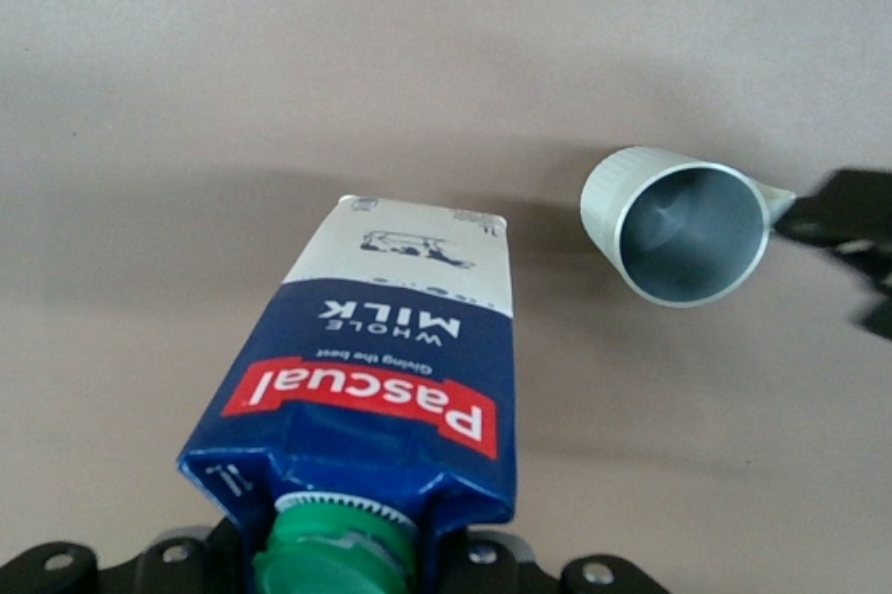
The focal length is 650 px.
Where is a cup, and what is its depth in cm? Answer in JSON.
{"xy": [682, 224], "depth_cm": 44.0}
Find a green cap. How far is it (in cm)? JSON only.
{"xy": [334, 572], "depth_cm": 11.5}
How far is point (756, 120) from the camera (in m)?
0.421
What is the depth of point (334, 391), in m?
0.135
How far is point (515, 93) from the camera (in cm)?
42.2
